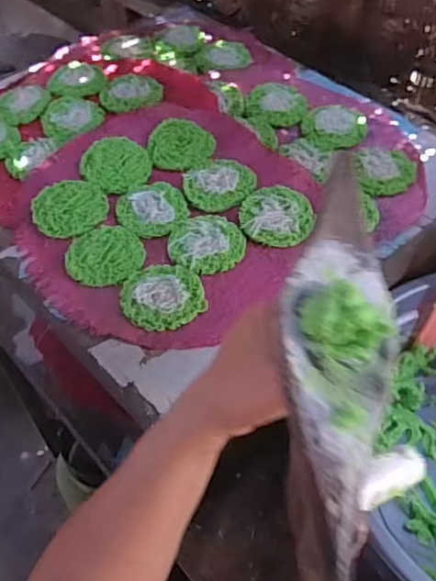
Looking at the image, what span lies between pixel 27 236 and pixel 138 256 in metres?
0.12

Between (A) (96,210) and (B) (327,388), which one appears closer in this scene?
(B) (327,388)

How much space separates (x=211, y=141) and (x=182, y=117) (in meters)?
0.05

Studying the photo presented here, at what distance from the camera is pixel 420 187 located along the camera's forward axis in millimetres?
644

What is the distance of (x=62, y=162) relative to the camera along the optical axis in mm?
659

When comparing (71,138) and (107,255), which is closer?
(107,255)

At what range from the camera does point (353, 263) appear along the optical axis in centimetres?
30.8

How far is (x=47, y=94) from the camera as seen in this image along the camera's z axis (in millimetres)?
755

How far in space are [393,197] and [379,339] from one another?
0.39 m

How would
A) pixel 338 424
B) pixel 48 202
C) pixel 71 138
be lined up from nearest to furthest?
pixel 338 424, pixel 48 202, pixel 71 138

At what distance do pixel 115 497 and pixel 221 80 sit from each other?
2.008ft

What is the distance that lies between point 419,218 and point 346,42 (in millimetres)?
505

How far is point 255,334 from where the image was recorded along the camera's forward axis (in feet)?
1.00

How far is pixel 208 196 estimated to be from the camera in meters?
0.62

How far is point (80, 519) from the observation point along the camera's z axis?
0.32 metres

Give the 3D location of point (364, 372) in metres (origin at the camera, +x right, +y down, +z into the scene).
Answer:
(0.074, 0.042, 0.271)

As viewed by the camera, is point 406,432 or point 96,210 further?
point 406,432

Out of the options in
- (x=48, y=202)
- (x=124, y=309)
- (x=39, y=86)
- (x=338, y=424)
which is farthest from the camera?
(x=39, y=86)

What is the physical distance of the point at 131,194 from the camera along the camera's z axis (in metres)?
0.62

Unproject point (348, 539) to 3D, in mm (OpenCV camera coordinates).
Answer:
(55, 105, 218)

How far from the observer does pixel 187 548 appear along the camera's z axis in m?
0.59

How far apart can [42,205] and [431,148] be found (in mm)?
467

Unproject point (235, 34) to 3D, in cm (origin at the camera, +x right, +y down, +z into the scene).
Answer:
(2.5, -38.1, 87.2)
